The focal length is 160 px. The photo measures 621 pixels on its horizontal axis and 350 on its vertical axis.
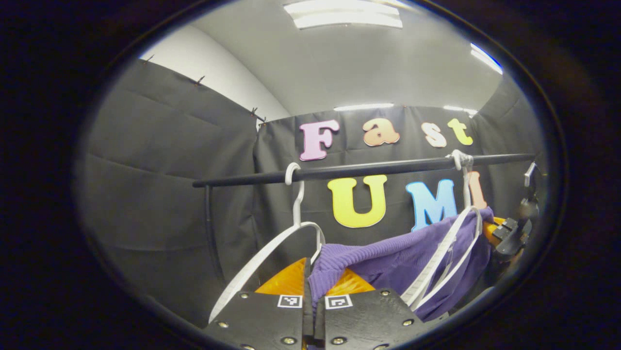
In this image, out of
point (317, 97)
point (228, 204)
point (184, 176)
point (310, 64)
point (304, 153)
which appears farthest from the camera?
point (317, 97)

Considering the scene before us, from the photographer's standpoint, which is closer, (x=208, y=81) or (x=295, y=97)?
(x=208, y=81)

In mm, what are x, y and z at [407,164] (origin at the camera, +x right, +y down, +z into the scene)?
(124, -17, 168)

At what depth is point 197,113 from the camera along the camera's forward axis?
685 mm

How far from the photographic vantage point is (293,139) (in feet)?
3.473

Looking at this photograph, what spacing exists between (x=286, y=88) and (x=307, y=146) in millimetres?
1690

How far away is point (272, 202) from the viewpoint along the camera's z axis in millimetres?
891

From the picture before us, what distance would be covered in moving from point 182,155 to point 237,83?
1.231m

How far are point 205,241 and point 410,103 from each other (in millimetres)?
3125

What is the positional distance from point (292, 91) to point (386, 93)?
1.480 meters

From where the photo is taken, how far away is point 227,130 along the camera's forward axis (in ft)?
2.997

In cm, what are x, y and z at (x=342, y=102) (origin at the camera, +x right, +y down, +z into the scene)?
(55.2, -139.9, 231.7)

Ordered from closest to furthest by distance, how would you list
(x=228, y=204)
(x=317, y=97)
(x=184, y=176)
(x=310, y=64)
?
(x=184, y=176)
(x=228, y=204)
(x=310, y=64)
(x=317, y=97)

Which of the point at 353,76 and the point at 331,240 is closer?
the point at 331,240

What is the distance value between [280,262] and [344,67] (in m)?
2.375

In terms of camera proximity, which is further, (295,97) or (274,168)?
(295,97)

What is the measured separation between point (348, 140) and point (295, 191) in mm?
475

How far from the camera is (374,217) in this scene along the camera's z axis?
26.04 inches

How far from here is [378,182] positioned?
73.6cm

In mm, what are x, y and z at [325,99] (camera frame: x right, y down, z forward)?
(253, -1433, 2293)

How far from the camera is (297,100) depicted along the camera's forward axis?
2.325 m

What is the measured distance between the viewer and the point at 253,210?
36.52 inches

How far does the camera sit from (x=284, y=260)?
69.2 centimetres
